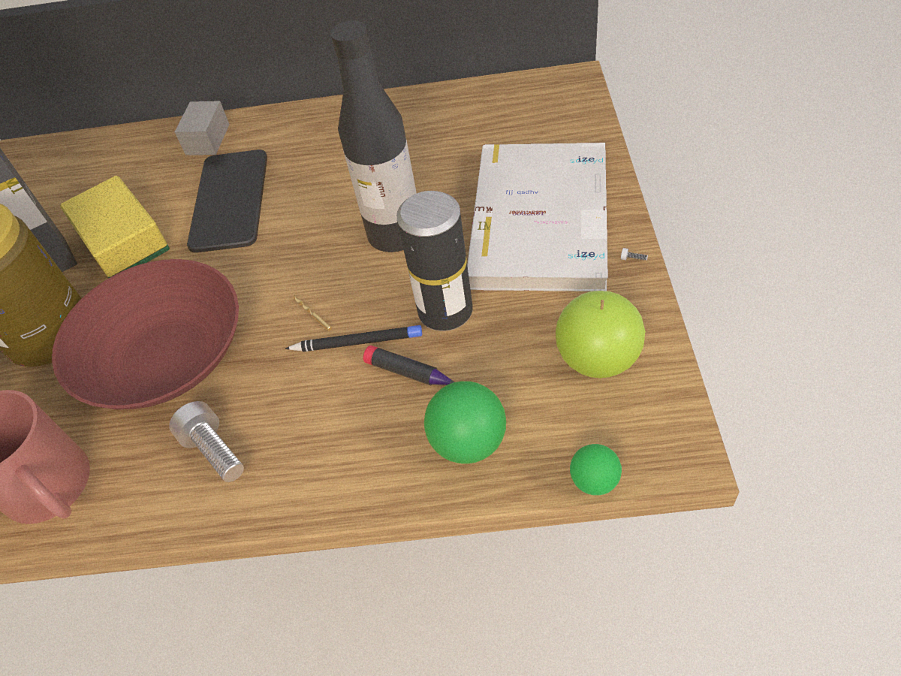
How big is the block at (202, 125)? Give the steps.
Physical size ≈ 6.6 cm
Endpoints: (202, 101), (202, 154)
Apparent size = 154 − 101 = 53 px
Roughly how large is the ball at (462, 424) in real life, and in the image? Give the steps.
Physical size ≈ 6.4 cm
Endpoints: (436, 451), (493, 394)
Apparent size = √((493 − 436)² + (451 − 394)²) = 81 px
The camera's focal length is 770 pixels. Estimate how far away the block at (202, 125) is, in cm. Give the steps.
Depth = focal length × physical size ÷ apparent size = 770 × 6.6 ÷ 53 = 95.9 cm
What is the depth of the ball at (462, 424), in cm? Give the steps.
Depth = focal length × physical size ÷ apparent size = 770 × 6.4 ÷ 81 = 60.8 cm
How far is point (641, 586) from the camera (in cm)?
129.8
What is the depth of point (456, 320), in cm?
70.9
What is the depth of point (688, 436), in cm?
62.8
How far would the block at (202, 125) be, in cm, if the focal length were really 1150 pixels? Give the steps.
Depth = focal length × physical size ÷ apparent size = 1150 × 6.6 ÷ 53 = 143.2 cm
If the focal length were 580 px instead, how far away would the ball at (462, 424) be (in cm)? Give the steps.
Depth = focal length × physical size ÷ apparent size = 580 × 6.4 ÷ 81 = 45.8 cm
